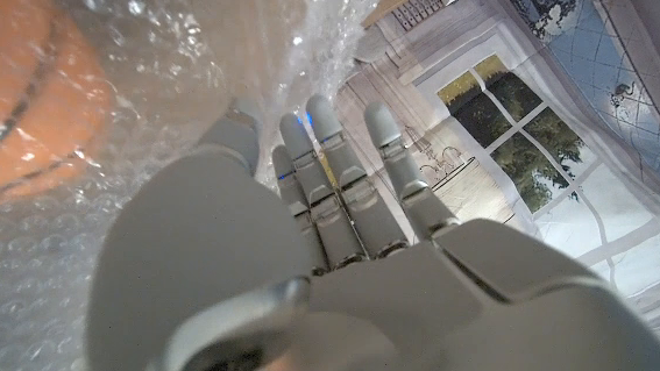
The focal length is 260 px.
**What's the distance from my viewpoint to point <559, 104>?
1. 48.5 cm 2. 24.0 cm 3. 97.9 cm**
1. 48.5 cm

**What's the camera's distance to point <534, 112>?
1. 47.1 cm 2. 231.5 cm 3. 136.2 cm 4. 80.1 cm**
1. 47.1 cm

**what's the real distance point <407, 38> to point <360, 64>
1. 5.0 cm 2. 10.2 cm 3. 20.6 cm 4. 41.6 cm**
2. 10.2 cm

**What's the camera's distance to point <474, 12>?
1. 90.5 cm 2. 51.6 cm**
2. 51.6 cm

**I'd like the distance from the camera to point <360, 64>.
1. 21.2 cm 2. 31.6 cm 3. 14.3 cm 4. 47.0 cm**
4. 47.0 cm

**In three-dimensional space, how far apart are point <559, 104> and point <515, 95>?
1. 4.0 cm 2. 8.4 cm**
2. 8.4 cm

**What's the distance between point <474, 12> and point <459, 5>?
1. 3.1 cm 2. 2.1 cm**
1. 3.1 cm

